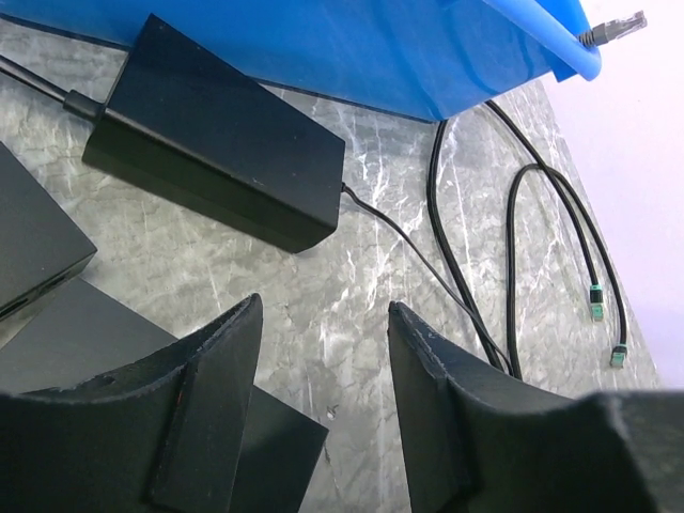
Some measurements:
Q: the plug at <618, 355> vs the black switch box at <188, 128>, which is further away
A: Seen from the camera, of the plug at <618, 355> and the black switch box at <188, 128> the further one is the plug.
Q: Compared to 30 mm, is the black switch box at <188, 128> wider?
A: Yes
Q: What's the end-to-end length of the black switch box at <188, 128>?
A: Judging from the image, the black switch box at <188, 128> is about 103 mm long.
